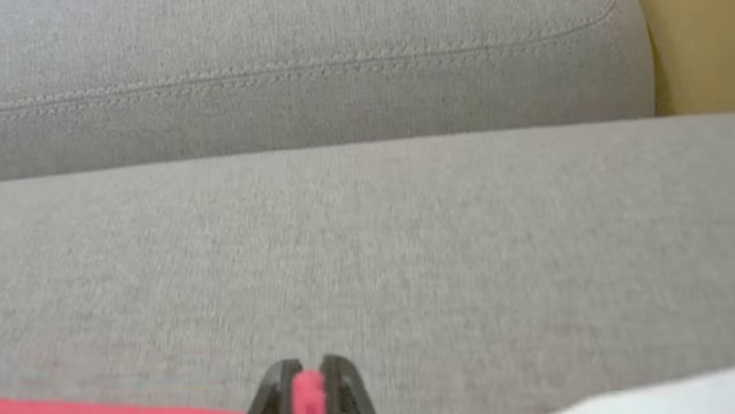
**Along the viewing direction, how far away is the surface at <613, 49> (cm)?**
39.4 cm or so.

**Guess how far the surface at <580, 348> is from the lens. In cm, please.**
It's roughly 16.6 cm from the lens.

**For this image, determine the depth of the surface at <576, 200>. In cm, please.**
Looks like 22.2 cm.

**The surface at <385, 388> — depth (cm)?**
15.6 cm or so.

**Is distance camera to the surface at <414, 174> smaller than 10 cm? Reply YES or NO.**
NO

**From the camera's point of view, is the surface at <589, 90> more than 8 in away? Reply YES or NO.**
YES

